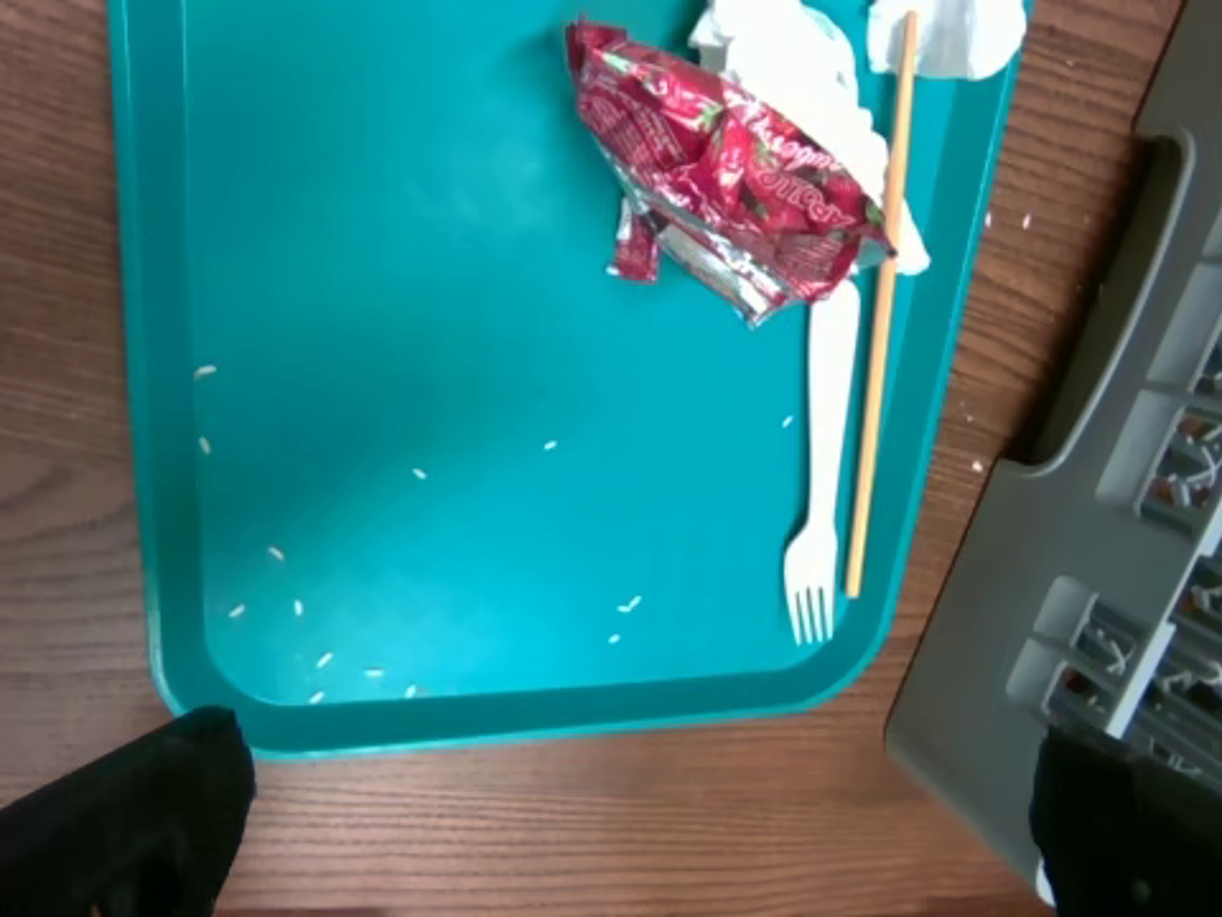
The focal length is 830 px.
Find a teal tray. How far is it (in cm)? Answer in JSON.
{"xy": [372, 192], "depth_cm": 26.9}
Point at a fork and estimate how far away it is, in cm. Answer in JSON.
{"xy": [841, 319], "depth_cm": 33.1}
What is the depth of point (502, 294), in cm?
29.2
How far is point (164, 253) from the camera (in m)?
0.25
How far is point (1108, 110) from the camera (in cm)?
35.2
